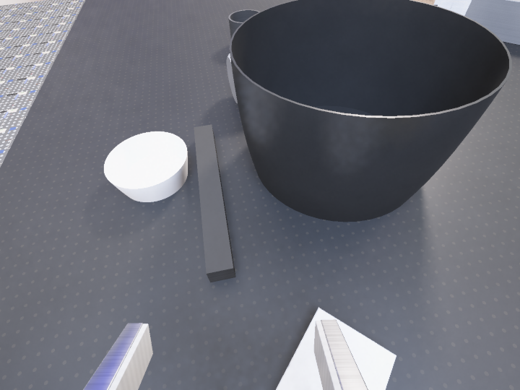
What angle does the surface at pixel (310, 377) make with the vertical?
around 90 deg
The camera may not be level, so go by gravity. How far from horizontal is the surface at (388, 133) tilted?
around 90 deg
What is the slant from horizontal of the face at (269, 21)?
around 89 deg
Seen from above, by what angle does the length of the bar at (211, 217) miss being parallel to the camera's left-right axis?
around 79 deg
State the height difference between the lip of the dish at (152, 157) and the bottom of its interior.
around 1.2 inches
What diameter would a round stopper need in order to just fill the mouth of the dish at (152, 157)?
around 3.6 inches
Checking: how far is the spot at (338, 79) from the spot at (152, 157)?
around 11.1 inches
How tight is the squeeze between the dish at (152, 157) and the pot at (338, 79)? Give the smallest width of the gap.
around 2.8 inches
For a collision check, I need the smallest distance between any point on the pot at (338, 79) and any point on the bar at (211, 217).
around 1.6 inches
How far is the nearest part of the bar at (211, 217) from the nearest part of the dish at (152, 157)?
around 0.4 inches
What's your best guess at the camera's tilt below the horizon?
around 51 deg
